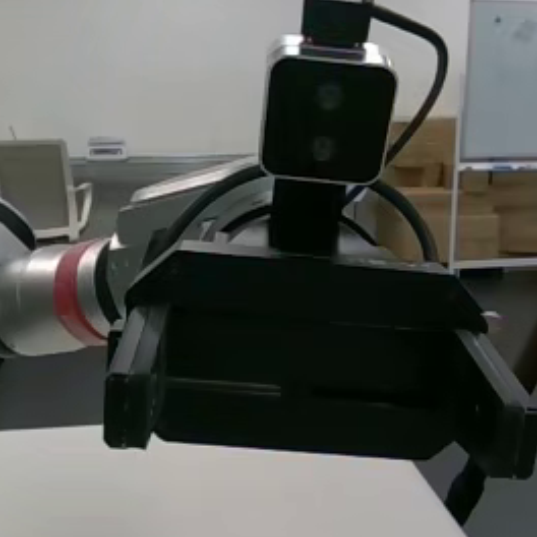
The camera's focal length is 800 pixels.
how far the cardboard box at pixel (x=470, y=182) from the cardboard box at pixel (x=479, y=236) Roughly 35 centimetres.
